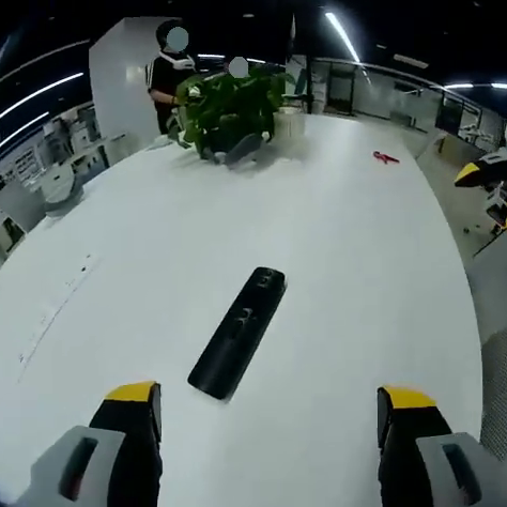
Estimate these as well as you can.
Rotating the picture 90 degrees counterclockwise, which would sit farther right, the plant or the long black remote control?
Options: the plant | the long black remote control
the long black remote control

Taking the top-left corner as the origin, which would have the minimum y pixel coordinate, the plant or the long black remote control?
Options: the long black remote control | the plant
the plant

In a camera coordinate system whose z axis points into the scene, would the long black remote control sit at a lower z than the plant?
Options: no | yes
yes

